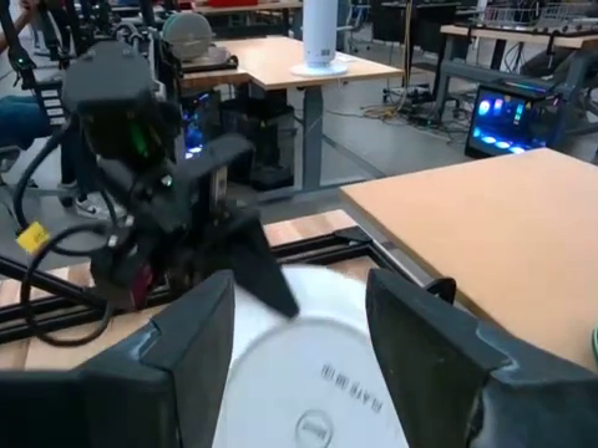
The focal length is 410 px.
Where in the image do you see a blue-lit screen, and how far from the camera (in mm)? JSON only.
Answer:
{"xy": [510, 118], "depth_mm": 2855}

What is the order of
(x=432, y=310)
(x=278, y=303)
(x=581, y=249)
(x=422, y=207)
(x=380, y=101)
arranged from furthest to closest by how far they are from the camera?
1. (x=380, y=101)
2. (x=422, y=207)
3. (x=581, y=249)
4. (x=278, y=303)
5. (x=432, y=310)

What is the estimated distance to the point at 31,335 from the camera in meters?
0.635

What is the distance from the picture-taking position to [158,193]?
0.277 m

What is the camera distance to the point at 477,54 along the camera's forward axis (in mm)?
3362

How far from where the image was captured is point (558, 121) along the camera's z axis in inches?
107.85

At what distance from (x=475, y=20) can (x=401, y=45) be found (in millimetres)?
814

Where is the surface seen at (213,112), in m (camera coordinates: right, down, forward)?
(-0.581, -0.754, 2.696)

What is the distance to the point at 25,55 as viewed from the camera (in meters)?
2.069

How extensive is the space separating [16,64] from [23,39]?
18.0cm

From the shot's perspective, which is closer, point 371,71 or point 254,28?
point 371,71

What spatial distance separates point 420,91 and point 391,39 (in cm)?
57.6

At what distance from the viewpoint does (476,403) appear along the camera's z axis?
0.065 meters

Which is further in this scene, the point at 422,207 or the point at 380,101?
the point at 380,101

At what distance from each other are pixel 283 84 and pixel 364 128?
6.025 feet

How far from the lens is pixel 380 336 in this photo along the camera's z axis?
10.1 centimetres

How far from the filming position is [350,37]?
4.217 metres

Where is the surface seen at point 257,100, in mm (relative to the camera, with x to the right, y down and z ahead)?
(-288, -842, 2730)
